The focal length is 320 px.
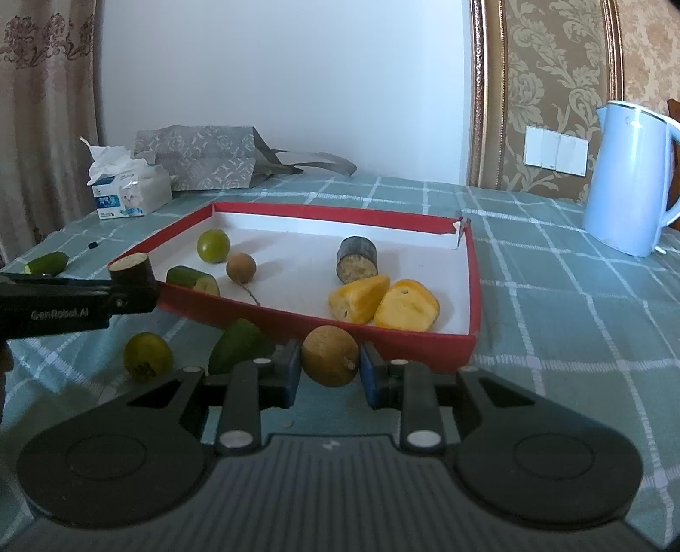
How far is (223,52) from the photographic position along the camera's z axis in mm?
705

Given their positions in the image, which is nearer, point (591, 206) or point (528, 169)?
point (591, 206)

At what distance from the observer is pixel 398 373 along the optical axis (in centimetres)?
9.8

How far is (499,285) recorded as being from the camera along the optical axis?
282 millimetres

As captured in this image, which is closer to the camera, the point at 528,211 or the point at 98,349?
the point at 98,349

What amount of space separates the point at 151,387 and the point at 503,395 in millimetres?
95

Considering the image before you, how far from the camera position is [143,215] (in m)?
0.474

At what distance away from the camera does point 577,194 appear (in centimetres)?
60.7

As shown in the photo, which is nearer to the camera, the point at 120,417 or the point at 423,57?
the point at 120,417

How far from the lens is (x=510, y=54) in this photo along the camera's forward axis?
0.501m

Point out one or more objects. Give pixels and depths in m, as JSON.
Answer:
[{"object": "green fruit", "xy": [147, 356], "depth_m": 0.161}, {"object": "brown longan", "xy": [330, 356], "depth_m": 0.127}]

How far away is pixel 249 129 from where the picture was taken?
51.0cm

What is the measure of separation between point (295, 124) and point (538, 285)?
0.720 meters

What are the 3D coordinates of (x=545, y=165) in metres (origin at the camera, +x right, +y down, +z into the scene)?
(0.477, -0.252, 0.599)

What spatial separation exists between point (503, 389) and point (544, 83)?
29.77 inches

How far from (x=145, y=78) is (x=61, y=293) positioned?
1.081m

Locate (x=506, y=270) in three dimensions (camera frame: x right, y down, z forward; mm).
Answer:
(176, -5, 307)

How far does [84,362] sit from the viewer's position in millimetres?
183
